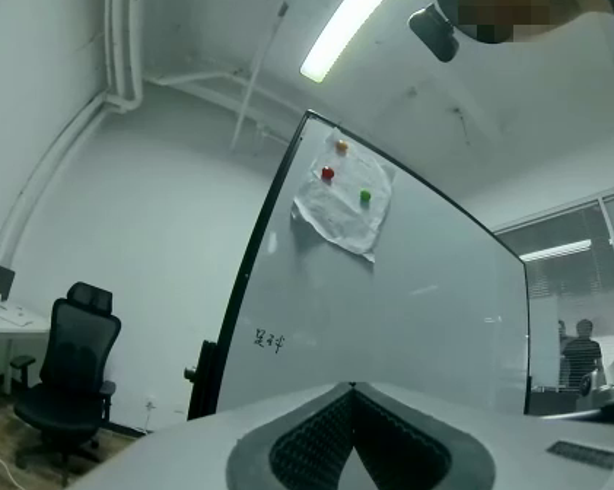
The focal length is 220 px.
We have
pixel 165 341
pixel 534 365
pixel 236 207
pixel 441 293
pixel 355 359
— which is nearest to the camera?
pixel 355 359

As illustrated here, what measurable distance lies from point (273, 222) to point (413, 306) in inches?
14.15

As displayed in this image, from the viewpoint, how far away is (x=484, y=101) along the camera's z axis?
161.8 centimetres

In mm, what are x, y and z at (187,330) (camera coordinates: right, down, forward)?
(-1005, 663, 1680)

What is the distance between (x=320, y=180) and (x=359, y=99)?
237.9 centimetres

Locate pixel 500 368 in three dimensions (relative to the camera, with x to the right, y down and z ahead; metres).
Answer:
(0.659, 0.420, 0.497)

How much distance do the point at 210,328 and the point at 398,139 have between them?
9.568ft

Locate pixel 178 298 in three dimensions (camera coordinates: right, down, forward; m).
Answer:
(-1.080, 0.410, 1.741)

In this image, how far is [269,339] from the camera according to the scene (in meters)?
0.34

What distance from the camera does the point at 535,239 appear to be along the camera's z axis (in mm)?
1232

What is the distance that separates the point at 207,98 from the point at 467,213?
288.0 centimetres

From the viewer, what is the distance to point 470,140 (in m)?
2.11

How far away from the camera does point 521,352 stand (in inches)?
22.34

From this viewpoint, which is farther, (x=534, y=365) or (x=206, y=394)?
(x=534, y=365)

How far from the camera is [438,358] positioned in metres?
0.43

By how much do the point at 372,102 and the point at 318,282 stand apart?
258.0 centimetres

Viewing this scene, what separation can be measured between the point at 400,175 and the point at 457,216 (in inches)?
10.39

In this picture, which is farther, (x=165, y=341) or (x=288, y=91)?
(x=288, y=91)

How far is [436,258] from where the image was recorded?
1.745 ft

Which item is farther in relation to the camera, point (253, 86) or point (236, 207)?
point (236, 207)

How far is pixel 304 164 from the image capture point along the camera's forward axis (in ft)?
1.58

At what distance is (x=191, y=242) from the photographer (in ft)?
6.36

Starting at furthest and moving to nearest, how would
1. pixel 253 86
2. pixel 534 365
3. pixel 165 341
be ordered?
pixel 253 86 > pixel 165 341 > pixel 534 365
